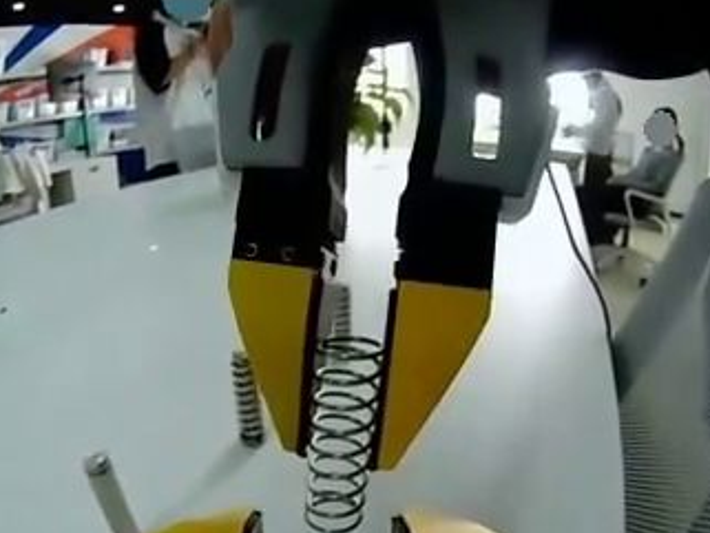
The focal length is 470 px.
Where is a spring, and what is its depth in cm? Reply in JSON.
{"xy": [332, 412], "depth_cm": 10.5}
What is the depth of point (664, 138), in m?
2.548
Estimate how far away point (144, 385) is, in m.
0.323
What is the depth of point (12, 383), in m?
0.322
